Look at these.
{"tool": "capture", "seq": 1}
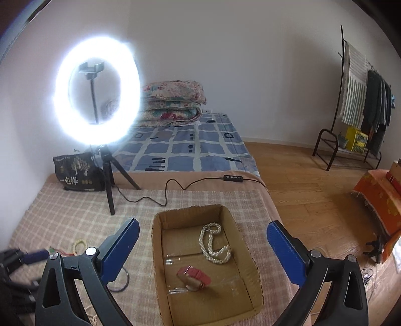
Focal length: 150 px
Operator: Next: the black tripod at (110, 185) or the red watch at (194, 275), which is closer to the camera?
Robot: the red watch
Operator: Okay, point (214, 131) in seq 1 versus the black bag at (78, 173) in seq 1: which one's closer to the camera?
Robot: the black bag at (78, 173) in seq 1
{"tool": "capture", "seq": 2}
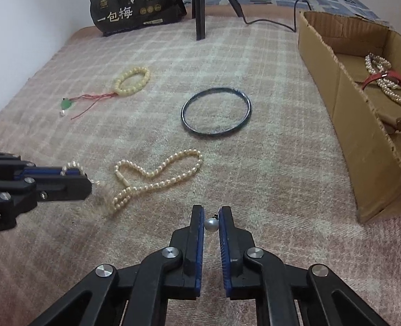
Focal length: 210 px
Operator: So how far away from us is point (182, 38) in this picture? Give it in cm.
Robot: roughly 33.0 centimetres
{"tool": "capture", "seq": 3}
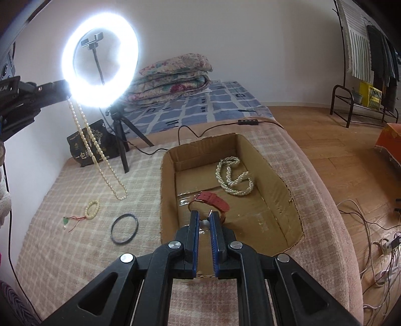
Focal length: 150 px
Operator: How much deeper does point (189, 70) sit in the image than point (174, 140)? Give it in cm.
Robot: roughly 38.5 centimetres
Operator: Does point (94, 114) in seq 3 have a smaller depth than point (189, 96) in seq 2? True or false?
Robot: false
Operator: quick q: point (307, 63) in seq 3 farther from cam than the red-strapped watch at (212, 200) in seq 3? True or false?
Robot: true
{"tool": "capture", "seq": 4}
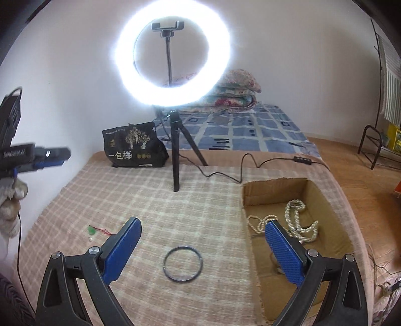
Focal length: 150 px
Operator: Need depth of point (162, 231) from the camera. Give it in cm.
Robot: roughly 29.2 centimetres
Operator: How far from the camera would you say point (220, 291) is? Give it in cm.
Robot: roughly 18.6 centimetres
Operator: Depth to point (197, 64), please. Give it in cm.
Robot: roughly 120.2 centimetres
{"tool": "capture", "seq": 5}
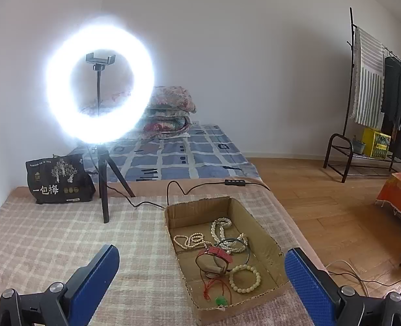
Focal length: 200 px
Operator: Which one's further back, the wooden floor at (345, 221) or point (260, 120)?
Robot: point (260, 120)
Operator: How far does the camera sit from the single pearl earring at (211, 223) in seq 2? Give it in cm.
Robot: roughly 12.1 centimetres
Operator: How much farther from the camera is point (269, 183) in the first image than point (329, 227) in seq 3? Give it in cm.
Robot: 88.8 centimetres
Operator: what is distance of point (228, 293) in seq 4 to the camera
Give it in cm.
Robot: roughly 18.3 centimetres
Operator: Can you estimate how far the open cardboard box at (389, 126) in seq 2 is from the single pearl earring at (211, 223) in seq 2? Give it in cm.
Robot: roughly 18.8 centimetres
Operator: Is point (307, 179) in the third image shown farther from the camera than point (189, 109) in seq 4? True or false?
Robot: false
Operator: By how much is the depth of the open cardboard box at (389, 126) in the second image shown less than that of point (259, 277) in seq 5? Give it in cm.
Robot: 16.6 centimetres
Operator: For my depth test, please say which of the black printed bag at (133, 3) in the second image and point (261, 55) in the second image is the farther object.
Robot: the black printed bag at (133, 3) in the second image
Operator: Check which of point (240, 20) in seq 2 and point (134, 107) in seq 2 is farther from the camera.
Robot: point (240, 20) in seq 2
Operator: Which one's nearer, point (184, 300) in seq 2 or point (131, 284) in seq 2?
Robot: point (131, 284) in seq 2
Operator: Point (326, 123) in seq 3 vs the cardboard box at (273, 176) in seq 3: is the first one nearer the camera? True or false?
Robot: false
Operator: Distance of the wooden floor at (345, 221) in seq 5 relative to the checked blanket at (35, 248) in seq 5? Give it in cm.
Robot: roughly 146.0 centimetres
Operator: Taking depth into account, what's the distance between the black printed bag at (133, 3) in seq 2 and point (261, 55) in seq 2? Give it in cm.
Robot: roughly 34.3 centimetres
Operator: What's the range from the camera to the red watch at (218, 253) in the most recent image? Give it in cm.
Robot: roughly 30.5 centimetres
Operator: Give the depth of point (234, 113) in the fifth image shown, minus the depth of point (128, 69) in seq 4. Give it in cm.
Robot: 143.9 centimetres
